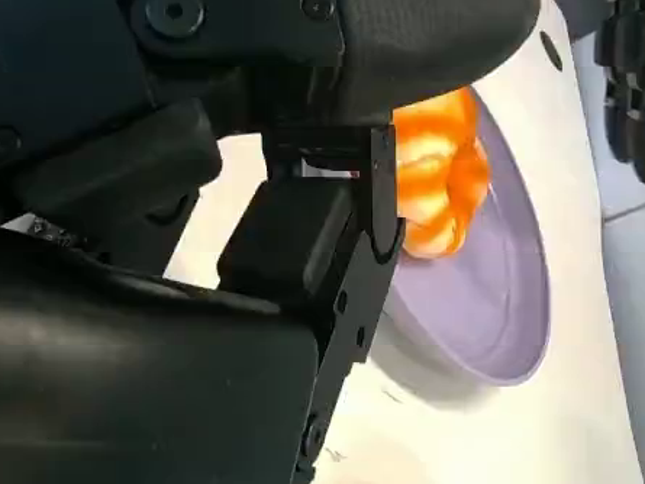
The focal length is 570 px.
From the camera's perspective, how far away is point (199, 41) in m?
0.068

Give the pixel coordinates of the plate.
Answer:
[492,300]

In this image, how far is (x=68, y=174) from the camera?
6.7 centimetres

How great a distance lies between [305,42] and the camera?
70 mm

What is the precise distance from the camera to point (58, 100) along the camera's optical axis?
0.063 metres

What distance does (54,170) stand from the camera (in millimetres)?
67

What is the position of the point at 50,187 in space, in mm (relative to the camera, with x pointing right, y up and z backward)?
(-33, 7, -67)

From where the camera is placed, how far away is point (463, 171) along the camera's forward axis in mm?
263

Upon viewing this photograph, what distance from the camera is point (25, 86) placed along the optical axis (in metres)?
0.062

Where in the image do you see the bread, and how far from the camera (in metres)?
[441, 170], 0.249 metres

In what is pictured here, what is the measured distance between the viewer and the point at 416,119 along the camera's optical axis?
0.807 feet
